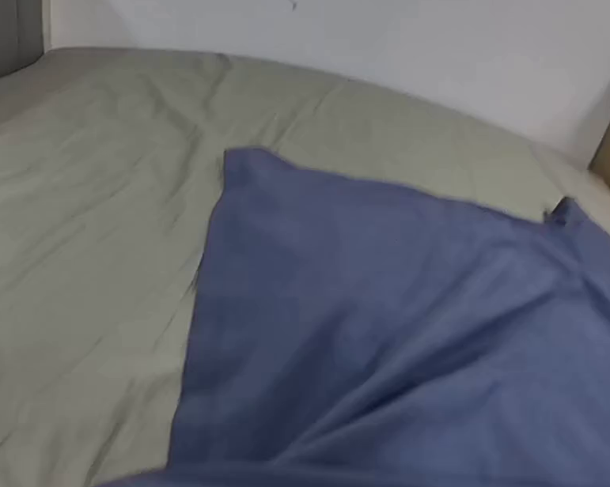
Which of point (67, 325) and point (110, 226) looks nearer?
point (67, 325)

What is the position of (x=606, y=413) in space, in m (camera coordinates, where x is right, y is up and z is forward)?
(0.263, -0.120, 0.316)

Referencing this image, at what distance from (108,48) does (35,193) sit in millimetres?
801

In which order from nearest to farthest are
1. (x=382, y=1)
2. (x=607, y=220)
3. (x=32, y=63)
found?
(x=607, y=220) → (x=32, y=63) → (x=382, y=1)

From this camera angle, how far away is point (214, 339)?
0.888ft

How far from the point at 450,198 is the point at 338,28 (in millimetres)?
686

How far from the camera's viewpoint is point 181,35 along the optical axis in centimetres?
104.5

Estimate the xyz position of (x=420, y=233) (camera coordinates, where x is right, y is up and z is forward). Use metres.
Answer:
(0.115, 0.013, 0.449)

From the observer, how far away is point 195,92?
2.343 feet

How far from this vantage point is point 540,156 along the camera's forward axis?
3.330 ft

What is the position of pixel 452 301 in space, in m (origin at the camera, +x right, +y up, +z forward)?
(0.121, -0.042, 0.358)

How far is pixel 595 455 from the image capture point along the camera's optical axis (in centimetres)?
27.4

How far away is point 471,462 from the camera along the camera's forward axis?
24.1 centimetres

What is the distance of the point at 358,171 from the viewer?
0.561 metres

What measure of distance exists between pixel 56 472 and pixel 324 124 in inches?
24.22

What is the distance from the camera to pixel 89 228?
344 mm

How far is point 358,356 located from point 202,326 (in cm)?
10.3

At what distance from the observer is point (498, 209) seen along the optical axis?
0.589 m

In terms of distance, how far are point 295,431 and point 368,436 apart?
0.041 m

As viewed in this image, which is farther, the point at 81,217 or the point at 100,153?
the point at 100,153

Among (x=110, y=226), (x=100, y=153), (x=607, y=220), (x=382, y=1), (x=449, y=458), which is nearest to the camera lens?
(x=449, y=458)

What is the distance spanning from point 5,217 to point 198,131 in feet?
0.906

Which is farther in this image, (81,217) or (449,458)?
(81,217)
